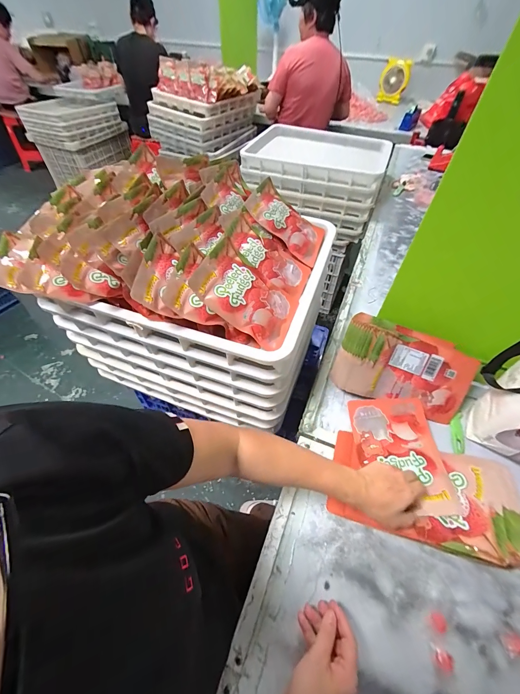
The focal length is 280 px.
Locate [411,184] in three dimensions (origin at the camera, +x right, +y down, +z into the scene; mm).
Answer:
(727, -778, 1329)

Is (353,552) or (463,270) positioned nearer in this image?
(353,552)

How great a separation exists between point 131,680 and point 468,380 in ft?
2.29

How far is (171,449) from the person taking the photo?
12.28 inches

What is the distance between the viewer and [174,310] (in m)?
0.48

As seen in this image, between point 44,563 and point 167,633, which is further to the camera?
point 167,633

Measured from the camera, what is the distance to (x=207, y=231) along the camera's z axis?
1.925ft

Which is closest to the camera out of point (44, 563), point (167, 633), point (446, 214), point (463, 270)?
point (44, 563)

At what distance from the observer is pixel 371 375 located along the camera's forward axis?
2.023 feet

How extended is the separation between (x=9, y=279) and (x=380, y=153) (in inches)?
59.59

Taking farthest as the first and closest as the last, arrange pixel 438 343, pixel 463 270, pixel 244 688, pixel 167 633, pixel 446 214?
pixel 438 343 > pixel 463 270 > pixel 446 214 > pixel 244 688 > pixel 167 633

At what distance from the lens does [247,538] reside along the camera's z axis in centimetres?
49.5

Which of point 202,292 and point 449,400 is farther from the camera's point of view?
point 449,400

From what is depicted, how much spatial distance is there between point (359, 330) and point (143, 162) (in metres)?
0.66

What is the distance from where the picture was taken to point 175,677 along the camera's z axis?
0.28 metres

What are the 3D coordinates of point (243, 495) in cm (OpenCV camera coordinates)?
(-6.5, 58.6, 109.8)

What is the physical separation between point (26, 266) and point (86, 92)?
7.741 ft

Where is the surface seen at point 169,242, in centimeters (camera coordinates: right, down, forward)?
(-17.4, -20.2, 53.7)

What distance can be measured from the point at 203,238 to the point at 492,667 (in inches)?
32.91

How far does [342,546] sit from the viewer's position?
480 millimetres

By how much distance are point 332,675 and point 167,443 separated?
0.36 m

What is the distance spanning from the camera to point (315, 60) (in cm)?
146.3

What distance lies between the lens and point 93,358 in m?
0.78
